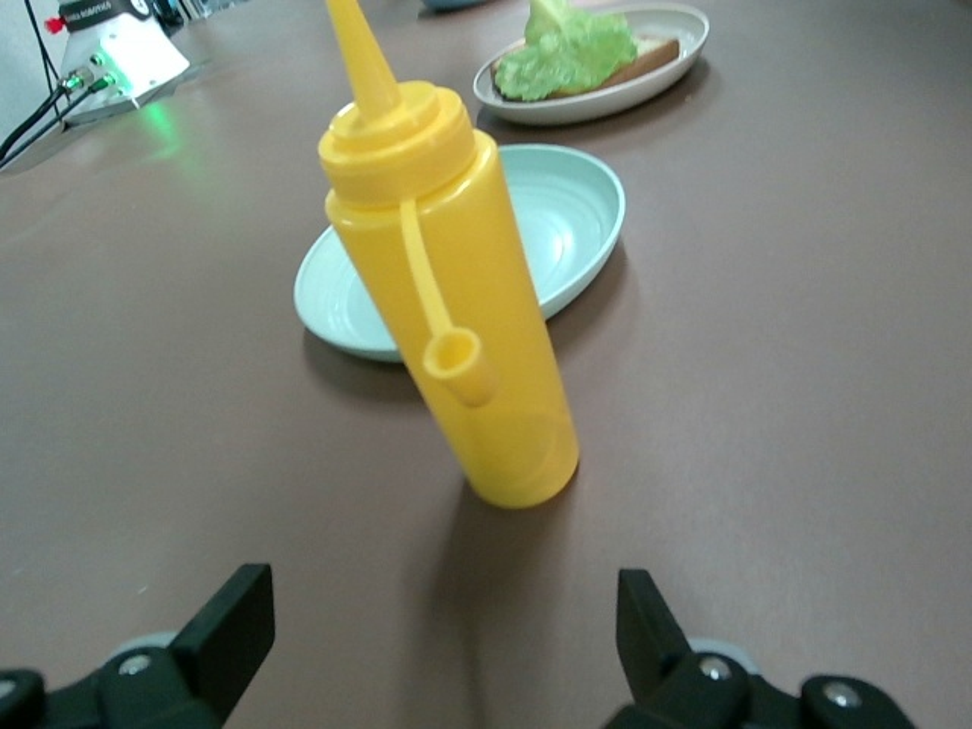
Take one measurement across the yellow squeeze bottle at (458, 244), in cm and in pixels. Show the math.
Physical size ≈ 4.4 cm
Edge pixels: (359, 272), (517, 229)
Apparent size = sqrt((517 - 359)^2 + (272 - 229)^2) = 164 px
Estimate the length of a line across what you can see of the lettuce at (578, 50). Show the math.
Physical size ≈ 9.7 cm
Edge pixels: (517, 50), (637, 50)
Apparent size = 637 - 517 = 120 px
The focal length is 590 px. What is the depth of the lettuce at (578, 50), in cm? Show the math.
Depth = focal length * physical size / apparent size = 590 * 9.7 / 120 = 47.7 cm
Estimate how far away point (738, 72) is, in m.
0.451
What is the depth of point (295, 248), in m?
0.444
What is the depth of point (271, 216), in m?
0.497
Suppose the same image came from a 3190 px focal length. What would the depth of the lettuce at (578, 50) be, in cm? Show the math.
Depth = focal length * physical size / apparent size = 3190 * 9.7 / 120 = 257.9 cm
